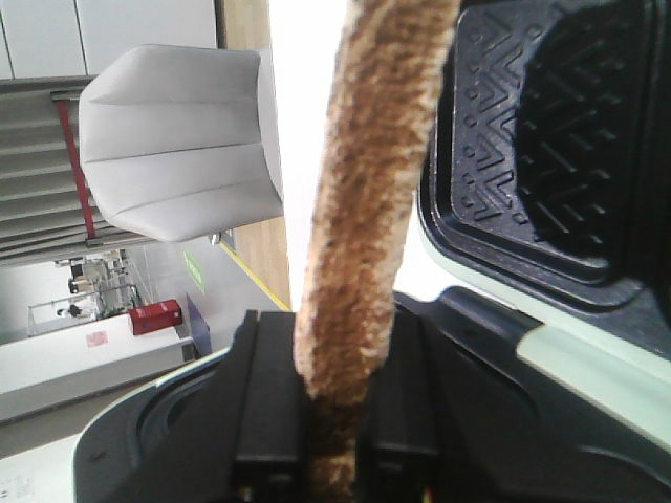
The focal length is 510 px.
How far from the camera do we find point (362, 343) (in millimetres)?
88

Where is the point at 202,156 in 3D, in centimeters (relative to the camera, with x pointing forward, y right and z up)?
(140.0, -36.3, 19.5)

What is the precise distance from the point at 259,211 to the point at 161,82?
0.40 metres

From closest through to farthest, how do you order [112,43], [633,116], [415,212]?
[633,116] → [415,212] → [112,43]

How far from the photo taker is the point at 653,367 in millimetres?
174

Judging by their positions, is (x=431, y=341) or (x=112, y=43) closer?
(x=431, y=341)

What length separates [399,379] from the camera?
0.09 metres

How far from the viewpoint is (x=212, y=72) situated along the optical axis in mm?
1316

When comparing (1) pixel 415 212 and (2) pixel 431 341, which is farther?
(1) pixel 415 212

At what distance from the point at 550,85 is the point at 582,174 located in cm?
3.6

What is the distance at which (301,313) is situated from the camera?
89 millimetres

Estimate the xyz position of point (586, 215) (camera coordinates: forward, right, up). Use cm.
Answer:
(19.4, 9.4, 0.5)

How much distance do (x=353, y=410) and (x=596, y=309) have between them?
13.7 centimetres

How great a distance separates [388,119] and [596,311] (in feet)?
0.50

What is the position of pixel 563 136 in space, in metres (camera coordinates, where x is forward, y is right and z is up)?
(0.198, 0.087, 0.035)

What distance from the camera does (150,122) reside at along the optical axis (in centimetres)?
133.6

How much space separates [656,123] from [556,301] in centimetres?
7.7

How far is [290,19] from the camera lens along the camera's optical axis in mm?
491

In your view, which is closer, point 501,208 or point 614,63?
point 614,63

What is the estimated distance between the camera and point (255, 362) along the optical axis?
0.299 ft

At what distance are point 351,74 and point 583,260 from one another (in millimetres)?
154

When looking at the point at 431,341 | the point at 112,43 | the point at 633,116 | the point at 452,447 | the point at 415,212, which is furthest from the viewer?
the point at 112,43

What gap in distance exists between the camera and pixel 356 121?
7.7cm
